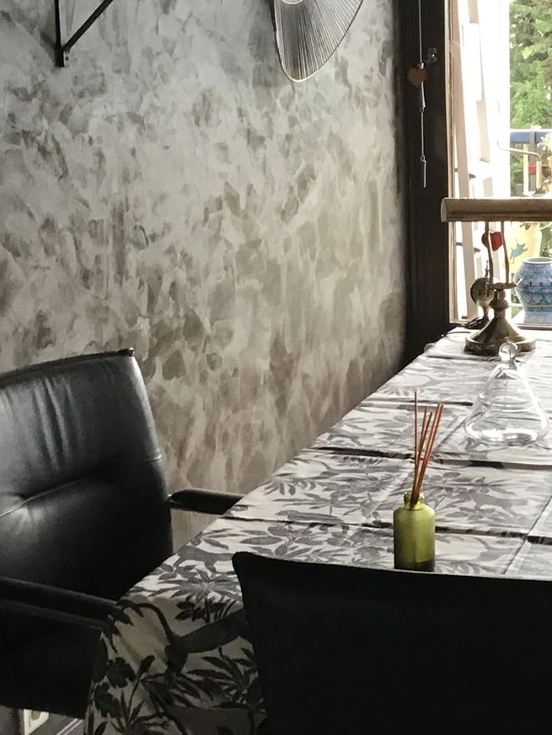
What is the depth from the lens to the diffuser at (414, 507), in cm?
200.1
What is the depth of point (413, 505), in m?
1.973
